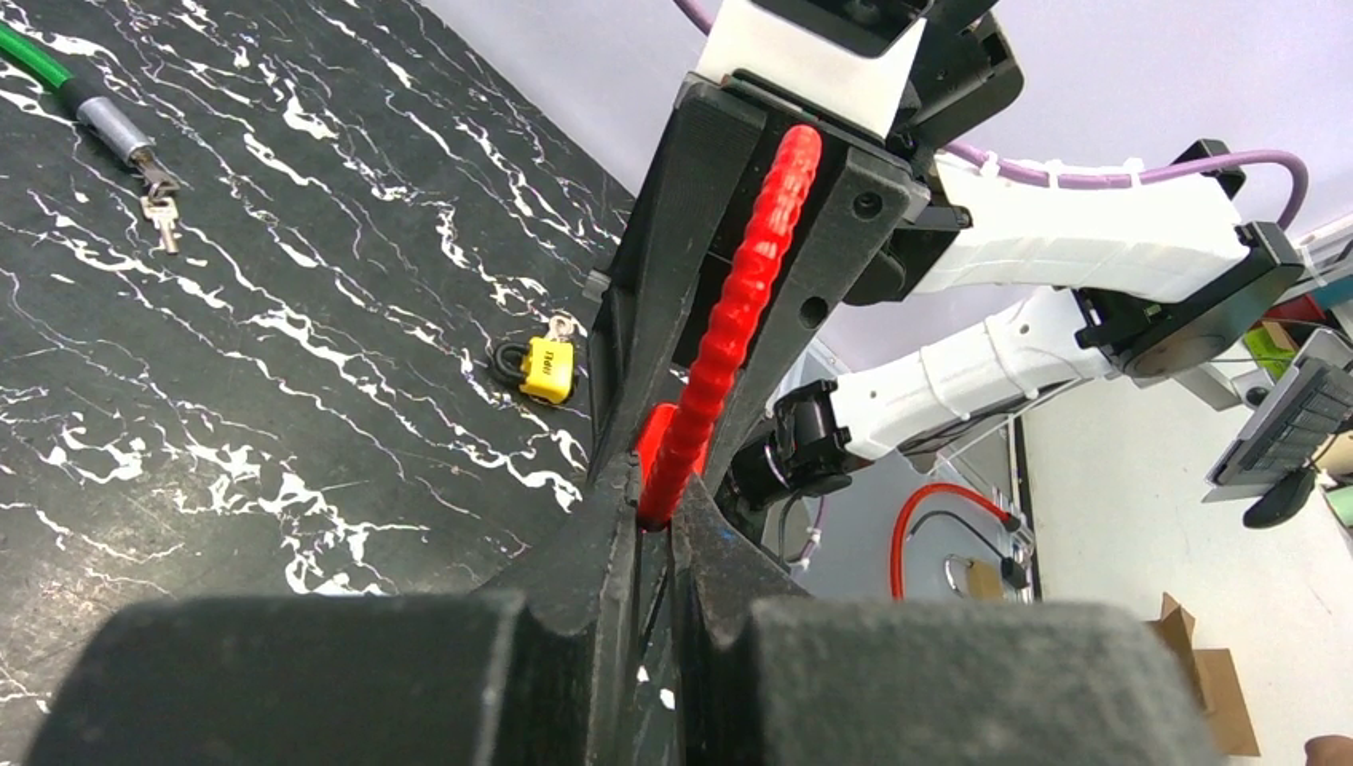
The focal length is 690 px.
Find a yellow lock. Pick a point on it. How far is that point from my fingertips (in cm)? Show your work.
Where the fingertips would meet: pixel (652, 472), depth ≈ 14.9 cm
Yellow lock: pixel (548, 363), depth ≈ 56.0 cm
Ahead = object depth - fingertip depth = 56.0 - 14.9 = 41.1 cm
Right of the fingertips ≈ -9.1 cm
Down from the fingertips ≈ -3.9 cm
Straight-line distance = sqrt(ahead^2 + right^2 + down^2) = sqrt(41.1^2 + (-9.1)^2 + (-3.9)^2) = 42.3 cm
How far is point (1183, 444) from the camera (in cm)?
254.0
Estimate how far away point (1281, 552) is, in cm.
209.1
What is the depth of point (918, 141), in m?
0.251
